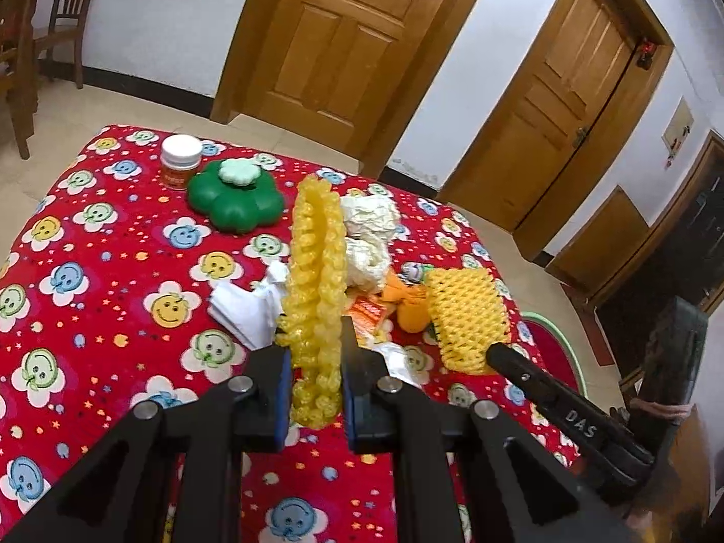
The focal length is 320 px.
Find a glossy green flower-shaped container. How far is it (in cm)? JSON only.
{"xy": [234, 208], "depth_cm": 26.7}
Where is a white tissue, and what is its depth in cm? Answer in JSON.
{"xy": [367, 216], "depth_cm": 30.3}
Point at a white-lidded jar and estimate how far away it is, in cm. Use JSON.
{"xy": [180, 158], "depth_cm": 26.2}
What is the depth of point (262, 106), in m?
1.682
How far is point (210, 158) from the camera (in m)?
0.339
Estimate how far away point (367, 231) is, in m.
0.305
